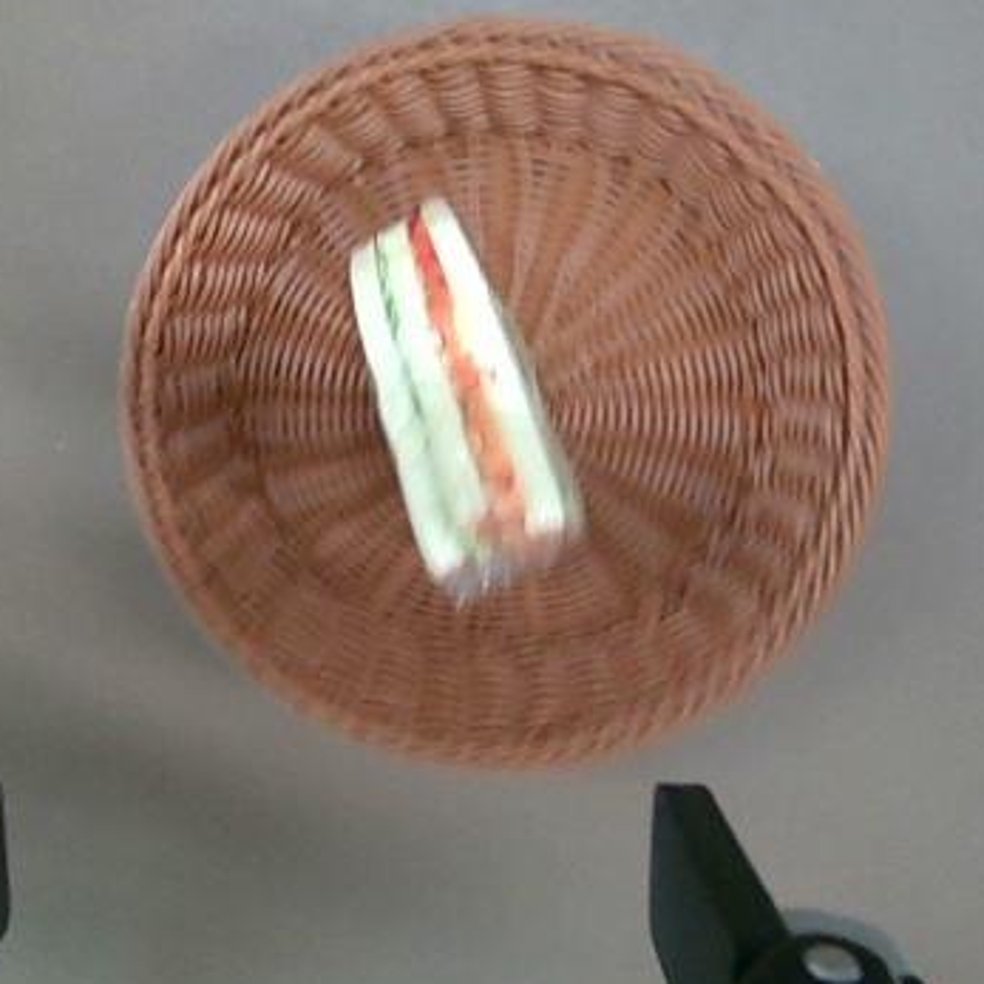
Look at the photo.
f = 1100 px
- Wrist-cam up/down from the tool axis toward the basket near (x=727, y=259): up
- pixel of the sandwich: (x=460, y=401)
